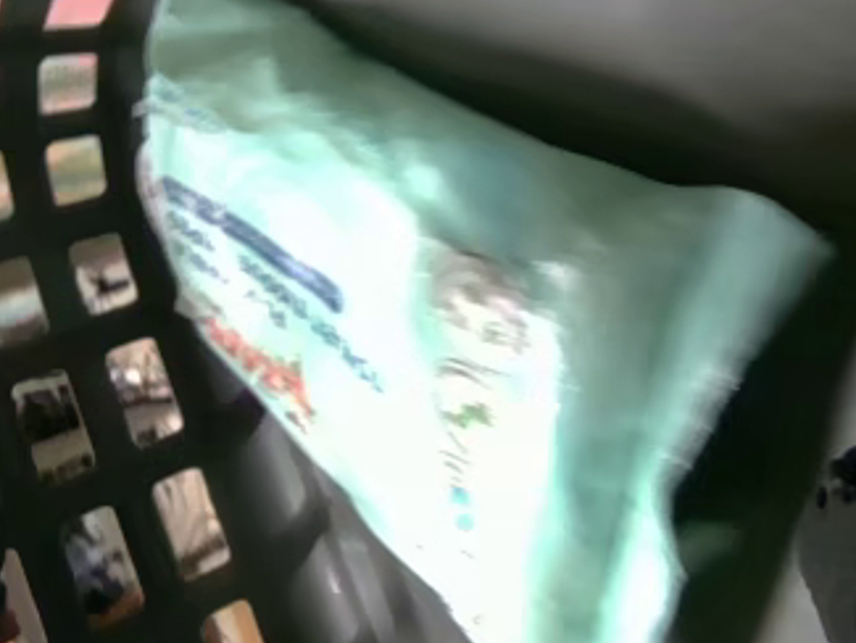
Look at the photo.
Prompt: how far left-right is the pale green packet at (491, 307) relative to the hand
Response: 1.1 centimetres right.

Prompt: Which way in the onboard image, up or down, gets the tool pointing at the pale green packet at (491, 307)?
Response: Up.

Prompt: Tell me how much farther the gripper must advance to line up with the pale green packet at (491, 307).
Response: 0.7 centimetres.

